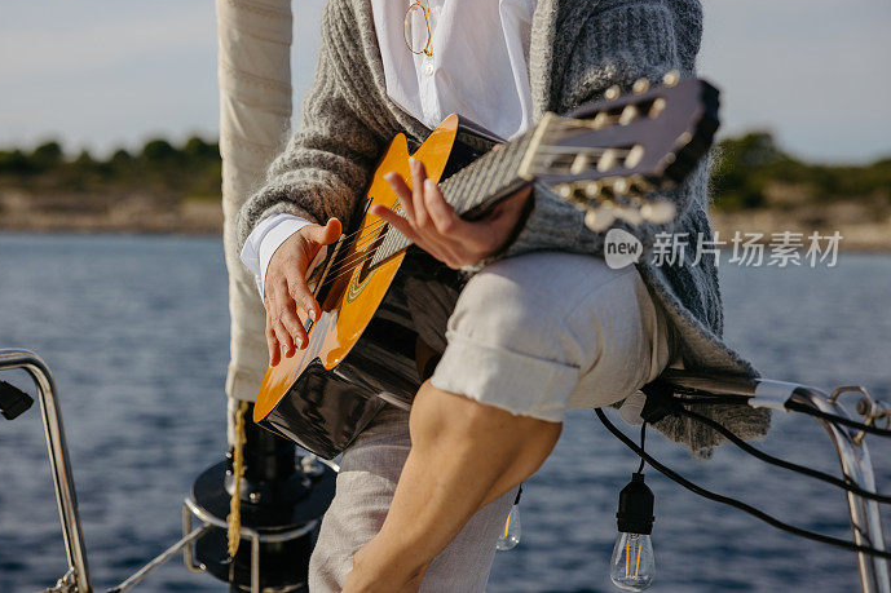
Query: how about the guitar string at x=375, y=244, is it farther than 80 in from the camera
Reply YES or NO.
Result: NO.
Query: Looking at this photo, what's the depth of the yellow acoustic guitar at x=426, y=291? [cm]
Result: 154.9 cm.
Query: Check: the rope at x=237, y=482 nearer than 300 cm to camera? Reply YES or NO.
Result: YES.
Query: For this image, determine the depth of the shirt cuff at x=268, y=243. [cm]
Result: 180.1 cm.
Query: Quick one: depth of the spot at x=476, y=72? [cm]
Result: 171.3 cm.
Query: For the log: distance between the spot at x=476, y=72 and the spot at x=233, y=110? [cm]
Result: 56.5 cm.
